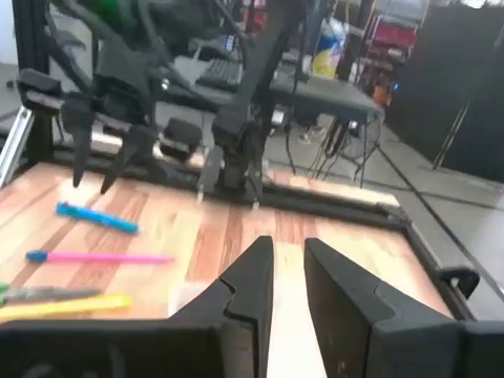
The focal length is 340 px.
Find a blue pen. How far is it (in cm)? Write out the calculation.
Location: (65, 209)
Edges: (57, 207), (138, 228)
Span in pixels = √((138 - 57)² + (228 - 207)²) = 84 px
Actual span ≈ 12.9 cm
Depth = focal length × actual span / span in pixels = 340 × 12.9 / 84 = 52.2 cm
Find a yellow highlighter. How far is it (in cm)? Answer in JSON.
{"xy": [117, 300], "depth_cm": 39.8}
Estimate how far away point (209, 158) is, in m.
0.724
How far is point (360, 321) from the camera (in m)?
0.063
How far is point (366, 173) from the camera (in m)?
3.542
